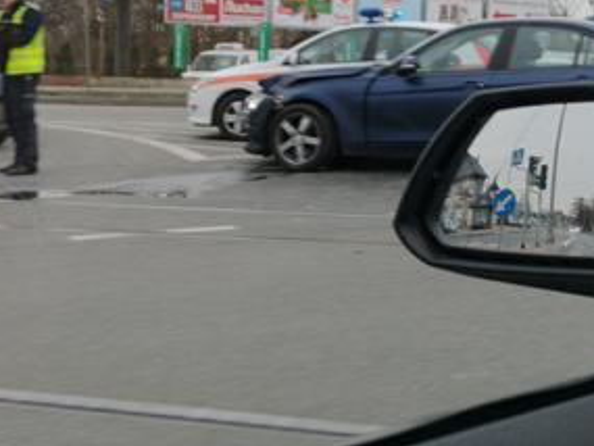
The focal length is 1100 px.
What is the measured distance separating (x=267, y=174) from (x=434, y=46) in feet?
19.1

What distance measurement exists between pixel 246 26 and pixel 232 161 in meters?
42.1

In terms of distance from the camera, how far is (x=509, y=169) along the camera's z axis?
1.76 m

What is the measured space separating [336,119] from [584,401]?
669cm

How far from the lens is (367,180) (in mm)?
8814

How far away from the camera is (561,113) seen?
1769 mm

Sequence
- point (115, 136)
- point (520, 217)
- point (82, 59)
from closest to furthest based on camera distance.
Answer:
point (520, 217) → point (115, 136) → point (82, 59)

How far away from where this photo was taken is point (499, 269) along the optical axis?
173 centimetres

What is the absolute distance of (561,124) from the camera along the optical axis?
1.75 metres

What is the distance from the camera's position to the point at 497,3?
10.1 ft

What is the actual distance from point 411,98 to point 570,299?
1.22 m

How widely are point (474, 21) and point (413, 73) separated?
2.83 ft

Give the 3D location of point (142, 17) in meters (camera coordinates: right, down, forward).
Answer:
(-7.20, -9.65, 52.49)

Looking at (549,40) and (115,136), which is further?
(115,136)

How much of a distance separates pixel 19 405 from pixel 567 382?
260cm

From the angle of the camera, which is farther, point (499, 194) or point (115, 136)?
point (115, 136)

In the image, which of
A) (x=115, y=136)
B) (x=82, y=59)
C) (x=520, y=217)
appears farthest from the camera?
(x=82, y=59)

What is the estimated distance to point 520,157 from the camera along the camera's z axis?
5.71 ft

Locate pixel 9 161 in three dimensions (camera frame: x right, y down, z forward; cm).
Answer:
(-317, -68, 1244)

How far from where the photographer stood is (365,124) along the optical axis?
7.17 meters

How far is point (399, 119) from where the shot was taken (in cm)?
614

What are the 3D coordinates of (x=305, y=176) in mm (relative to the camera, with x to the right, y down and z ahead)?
(79, -420, 9891)

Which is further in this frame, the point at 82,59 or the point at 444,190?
the point at 82,59
